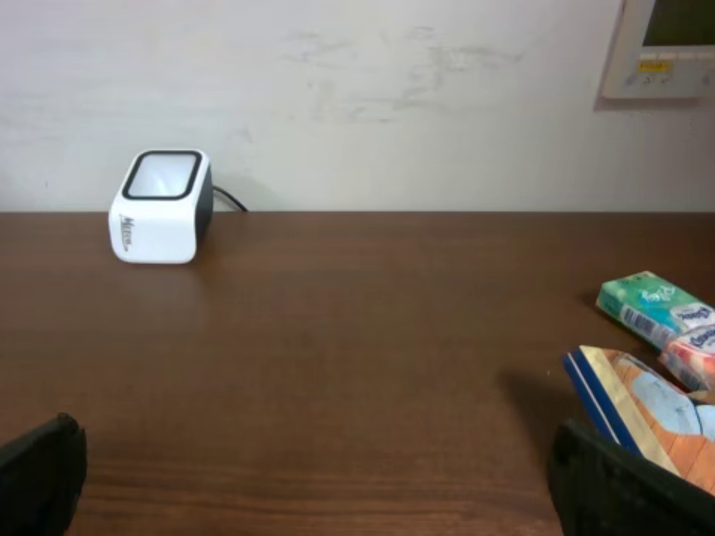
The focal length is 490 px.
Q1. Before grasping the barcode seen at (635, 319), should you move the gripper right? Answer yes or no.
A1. Yes

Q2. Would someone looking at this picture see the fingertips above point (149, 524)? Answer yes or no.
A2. Yes.

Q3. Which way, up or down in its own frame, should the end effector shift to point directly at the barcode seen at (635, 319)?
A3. It's down in the gripper's frame.

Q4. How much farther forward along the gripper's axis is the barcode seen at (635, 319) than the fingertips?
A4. 26.8 centimetres more.

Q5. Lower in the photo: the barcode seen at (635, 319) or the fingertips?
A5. In the photo, the fingertips appear lower than the barcode seen at (635, 319).

